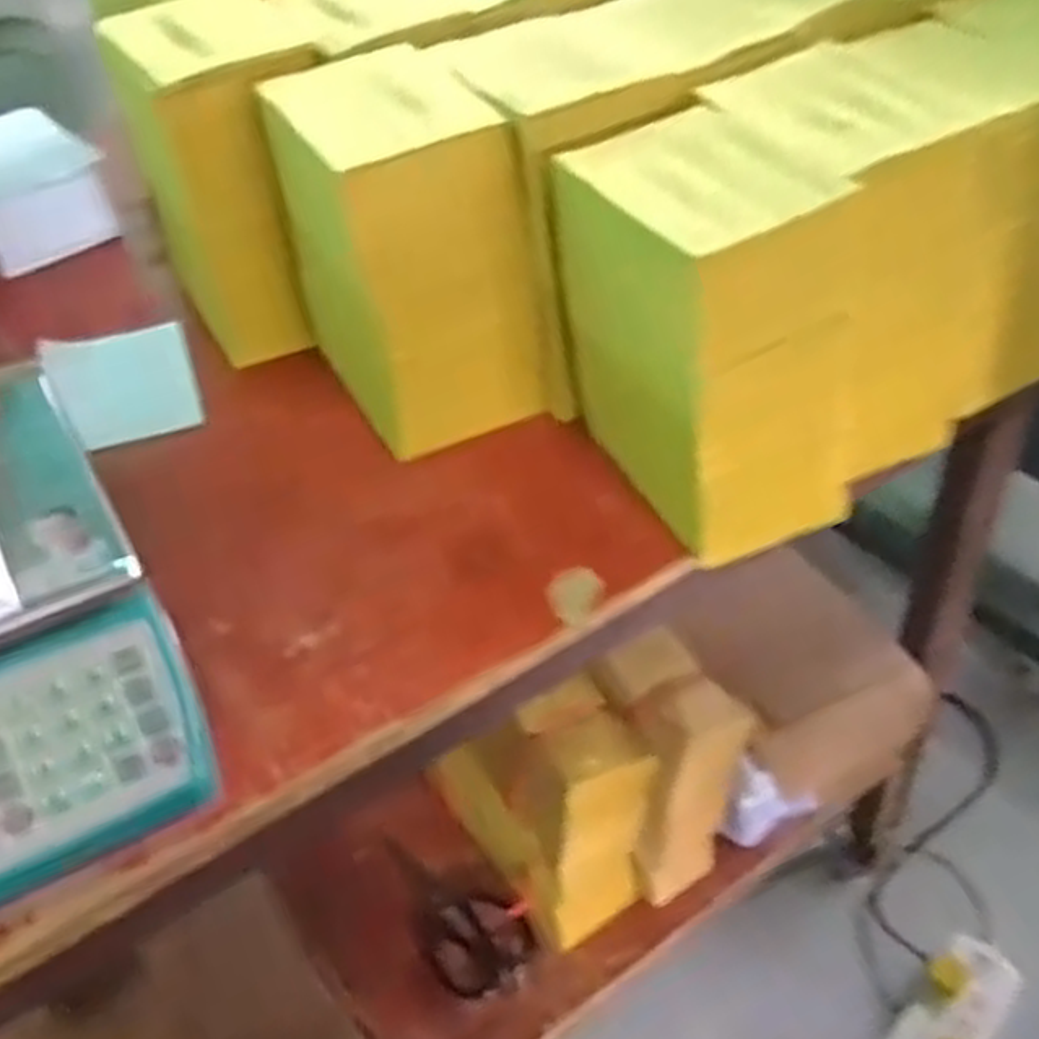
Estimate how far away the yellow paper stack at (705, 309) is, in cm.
72.1
